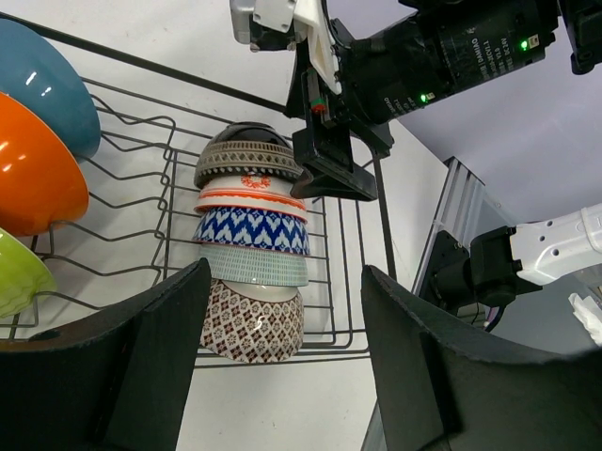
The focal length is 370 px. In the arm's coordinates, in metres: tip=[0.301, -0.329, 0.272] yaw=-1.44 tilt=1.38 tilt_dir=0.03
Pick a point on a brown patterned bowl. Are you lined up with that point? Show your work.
Brown patterned bowl: at (247, 329)
Going straight down, the gripper lands at: (167, 352)
Error right in the picture ~ 0.043 m
Error up in the picture ~ 0.010 m
Picture right, in the arm's axes = (cos(yaw), sin(yaw)) = (cos(-1.44), sin(-1.44)) = (0.130, -0.991)
Picture up, in the arm's axes = (-sin(yaw), cos(yaw)) = (0.991, 0.130)
Move = error right * picture right + error up * picture up = 0.043 * (0.130, -0.991) + 0.010 * (0.991, 0.130) = (0.015, -0.041) m
Goal = tip + move = (0.301, -0.329) + (0.015, -0.041) = (0.316, -0.370) m
Distance to move = sqrt(0.015**2 + (-0.041)**2) = 0.044 m
Lined up (within 0.02 m)? 0.044 >= 0.02, so no
